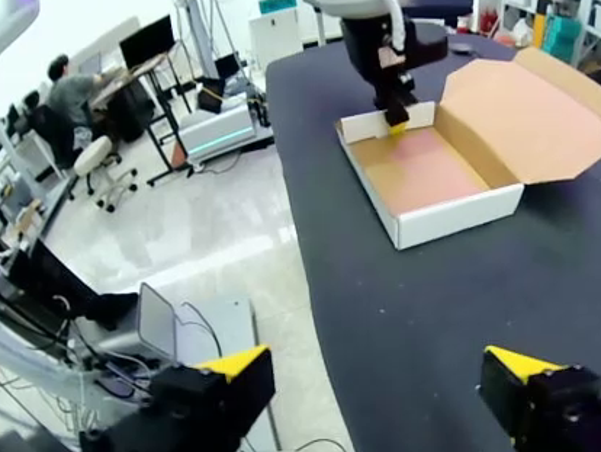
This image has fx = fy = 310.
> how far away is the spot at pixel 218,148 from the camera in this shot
176.2 centimetres
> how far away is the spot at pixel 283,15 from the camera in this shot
235.0 centimetres
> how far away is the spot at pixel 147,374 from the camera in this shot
87.4 centimetres
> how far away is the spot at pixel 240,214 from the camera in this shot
151.5 centimetres
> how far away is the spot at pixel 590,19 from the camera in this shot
121.7 centimetres
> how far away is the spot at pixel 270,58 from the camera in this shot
271.1 centimetres
